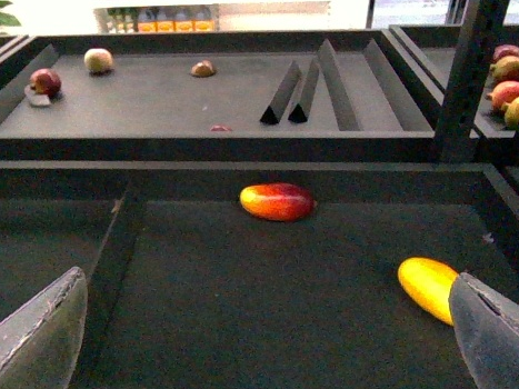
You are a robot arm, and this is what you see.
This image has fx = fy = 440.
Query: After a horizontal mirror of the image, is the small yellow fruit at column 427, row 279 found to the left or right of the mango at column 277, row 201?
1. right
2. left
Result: 2
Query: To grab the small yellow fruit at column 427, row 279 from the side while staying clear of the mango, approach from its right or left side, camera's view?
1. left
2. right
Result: 2
